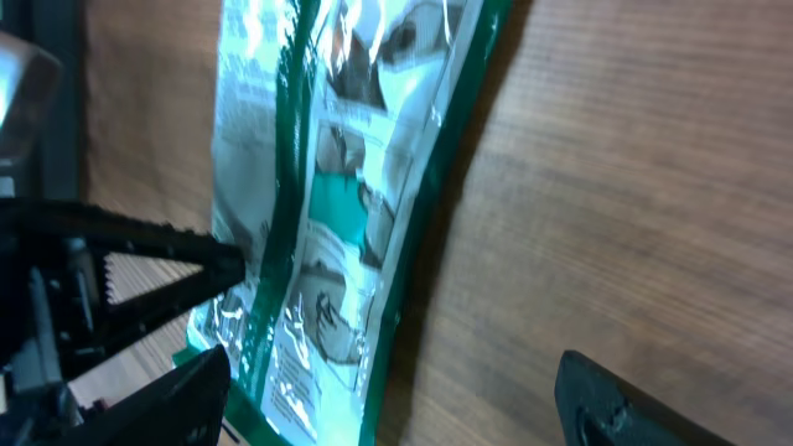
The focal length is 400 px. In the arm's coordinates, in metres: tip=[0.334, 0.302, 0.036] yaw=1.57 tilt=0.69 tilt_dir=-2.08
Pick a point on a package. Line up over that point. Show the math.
Package: pixel (342, 109)
Spot straight below the gripper: (474, 316)
Gap right in the picture ≈ -0.044 m
Gap up in the picture ≈ 0.068 m
Picture right, in the arm's axes = (cos(yaw), sin(yaw)) = (cos(1.57), sin(1.57)) = (0.001, 1.000)
Picture up, in the arm's axes = (-sin(yaw), cos(yaw)) = (-1.000, 0.001)
Move = gap right * picture right + gap up * picture up = -0.044 * (0.001, 1.000) + 0.068 * (-1.000, 0.001) = (-0.068, -0.044) m
New position = tip + move = (0.334, 0.302) + (-0.068, -0.044) = (0.266, 0.258) m
Distance to move = sqrt((-0.068)^2 + (-0.044)^2) = 0.081 m
Already lined up (within 0.02 m)? 0.081 >= 0.02, so no
